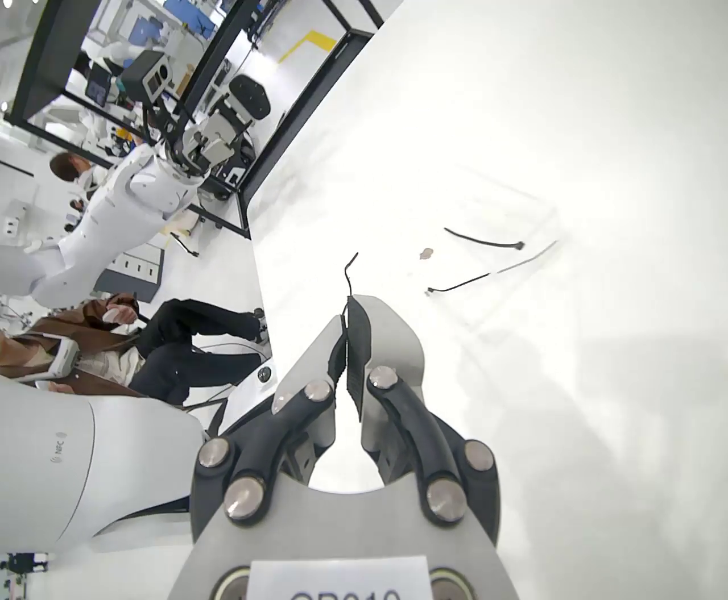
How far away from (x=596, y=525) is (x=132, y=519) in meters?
0.53

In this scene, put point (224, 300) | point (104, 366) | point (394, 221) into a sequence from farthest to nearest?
point (224, 300)
point (104, 366)
point (394, 221)

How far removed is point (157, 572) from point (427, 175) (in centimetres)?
67.3

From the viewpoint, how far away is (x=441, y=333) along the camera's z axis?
233 millimetres

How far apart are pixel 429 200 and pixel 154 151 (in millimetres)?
430

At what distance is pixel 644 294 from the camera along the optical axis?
15.6 cm

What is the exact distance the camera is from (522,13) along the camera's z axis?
10.60 inches

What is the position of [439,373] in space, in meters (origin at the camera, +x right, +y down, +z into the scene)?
(0.067, 0.062, 0.225)

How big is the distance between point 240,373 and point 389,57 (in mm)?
1082

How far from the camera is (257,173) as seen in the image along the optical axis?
1.12 metres

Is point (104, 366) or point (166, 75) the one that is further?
point (104, 366)

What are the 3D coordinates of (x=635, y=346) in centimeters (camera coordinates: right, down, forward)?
(16.5, 2.8, 15.3)

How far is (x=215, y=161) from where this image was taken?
40.6cm

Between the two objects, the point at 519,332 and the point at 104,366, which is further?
the point at 104,366

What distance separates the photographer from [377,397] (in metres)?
0.08

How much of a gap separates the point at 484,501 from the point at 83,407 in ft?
1.75

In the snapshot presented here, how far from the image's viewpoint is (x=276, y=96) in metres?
2.33

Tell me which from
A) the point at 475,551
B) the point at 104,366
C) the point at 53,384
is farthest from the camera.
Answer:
the point at 104,366

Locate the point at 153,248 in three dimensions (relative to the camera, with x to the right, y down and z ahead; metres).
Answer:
(-1.964, -0.481, 2.602)

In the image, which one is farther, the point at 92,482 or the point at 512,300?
the point at 92,482

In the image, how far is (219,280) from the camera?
1870 millimetres

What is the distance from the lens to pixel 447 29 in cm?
33.8

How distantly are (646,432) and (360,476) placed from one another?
0.21 metres
